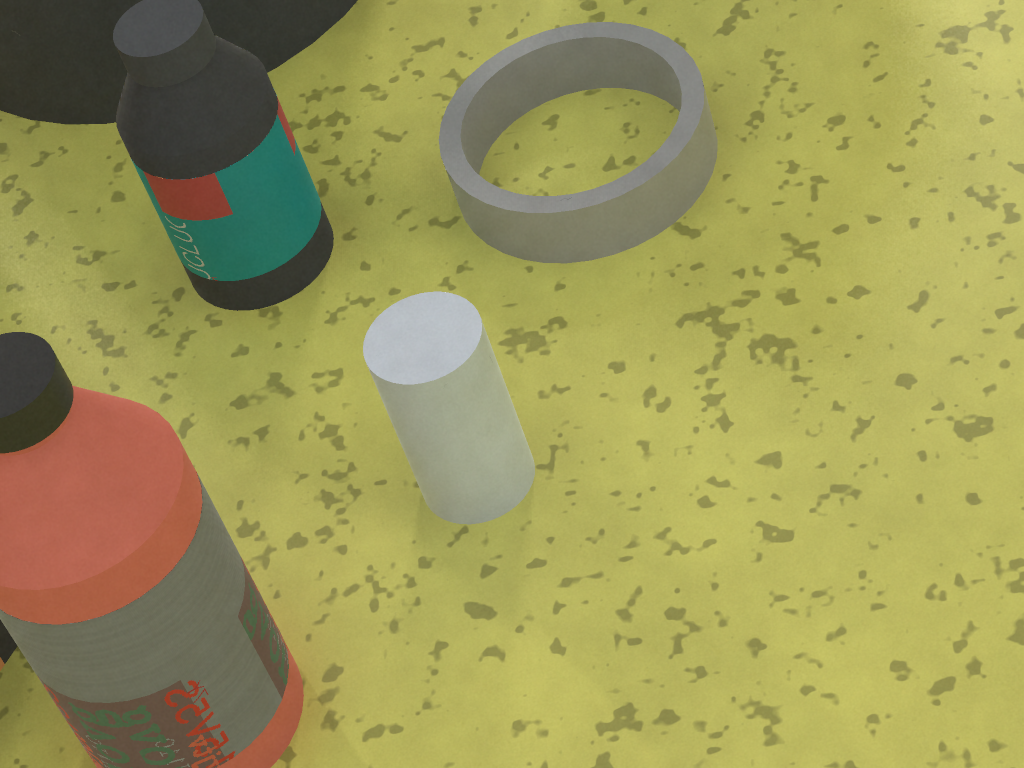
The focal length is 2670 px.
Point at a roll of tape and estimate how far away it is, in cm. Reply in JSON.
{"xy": [607, 205], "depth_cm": 86.4}
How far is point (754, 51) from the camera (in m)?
0.929
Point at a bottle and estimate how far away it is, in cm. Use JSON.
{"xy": [218, 159], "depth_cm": 85.5}
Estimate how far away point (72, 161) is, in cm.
97.9
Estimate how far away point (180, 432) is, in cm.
87.5
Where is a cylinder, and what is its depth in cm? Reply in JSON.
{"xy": [450, 406], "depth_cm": 77.9}
